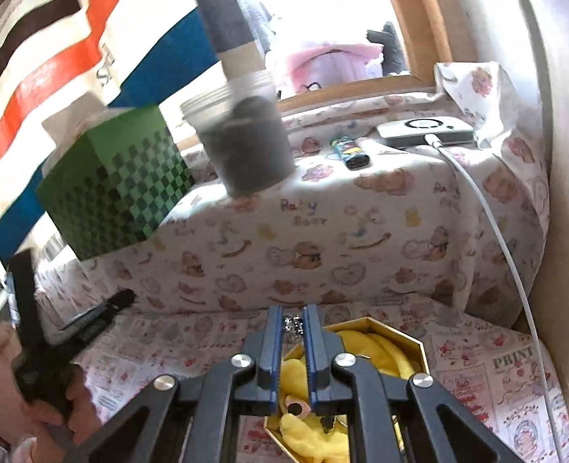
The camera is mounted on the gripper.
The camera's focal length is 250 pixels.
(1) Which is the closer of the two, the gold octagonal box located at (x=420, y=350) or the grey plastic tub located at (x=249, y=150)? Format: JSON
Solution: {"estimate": "gold octagonal box"}
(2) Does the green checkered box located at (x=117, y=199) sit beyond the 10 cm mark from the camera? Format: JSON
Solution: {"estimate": true}
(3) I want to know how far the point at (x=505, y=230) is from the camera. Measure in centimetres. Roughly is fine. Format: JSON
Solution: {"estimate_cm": 18}
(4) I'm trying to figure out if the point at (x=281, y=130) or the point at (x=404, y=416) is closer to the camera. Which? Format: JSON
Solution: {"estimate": "point at (x=404, y=416)"}
